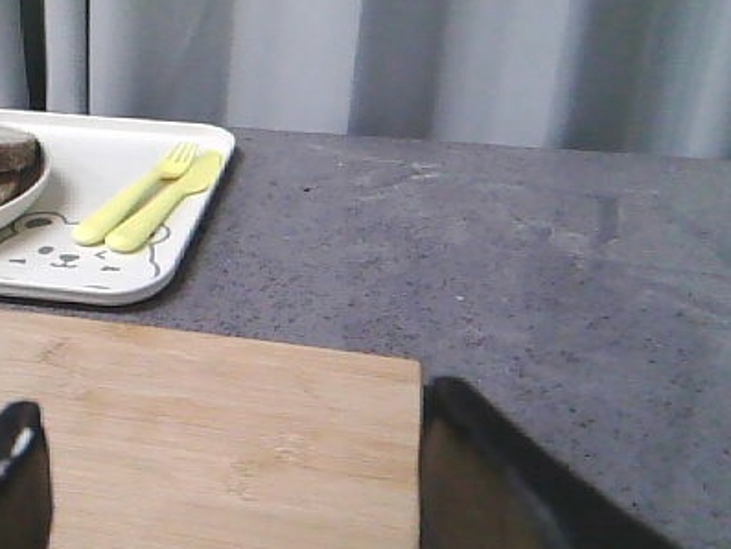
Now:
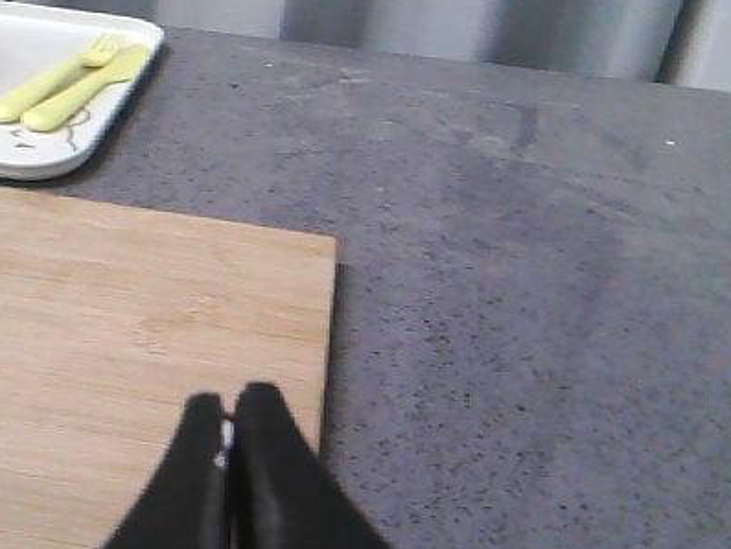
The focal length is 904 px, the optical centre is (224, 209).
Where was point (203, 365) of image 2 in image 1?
[296, 513]
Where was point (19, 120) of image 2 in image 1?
[103, 241]
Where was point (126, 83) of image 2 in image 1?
[202, 194]
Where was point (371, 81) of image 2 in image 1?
[443, 177]
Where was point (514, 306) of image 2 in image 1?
[607, 427]
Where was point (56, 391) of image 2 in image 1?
[156, 546]
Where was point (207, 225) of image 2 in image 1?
[291, 353]
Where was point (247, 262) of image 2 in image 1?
[334, 393]
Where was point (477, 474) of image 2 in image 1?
out of view
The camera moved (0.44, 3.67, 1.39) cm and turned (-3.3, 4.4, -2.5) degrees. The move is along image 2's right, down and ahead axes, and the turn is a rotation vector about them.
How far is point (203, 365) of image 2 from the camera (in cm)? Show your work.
Same point in image 1: (296, 513)
Lens distortion: small
With the camera's turn undone = (296, 513) rotated by (3.3, -4.4, 2.5) degrees = (214, 457)
Shift in y = 457 - 365 = 92 px
Pixels from centre = 457 - 209 = 248 px
Depth = (focal length * move down - pixels from centre * move ahead) / shift = (904 * 3.67 - 248 * 1.39) / 92 = (3317.68 - 344.72) / 92 = 2972.96 / 92 = 32.3 cm
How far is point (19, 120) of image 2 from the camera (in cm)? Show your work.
Same point in image 1: (103, 241)
Lens distortion: small
With the camera's turn undone = (103, 241) rotated by (3.3, -4.4, 2.5) degrees = (31, 182)
Shift in y = 182 - 120 = 62 px
Pixels from centre = 182 - 209 = -27 px
Depth = (focal length * move down - pixels from centre * move ahead) / shift = (904 * 3.67 - (-27) * 1.39) / 62 = (3317.68 - (-37.53)) / 62 = 3355.21 / 62 = 54.1 cm
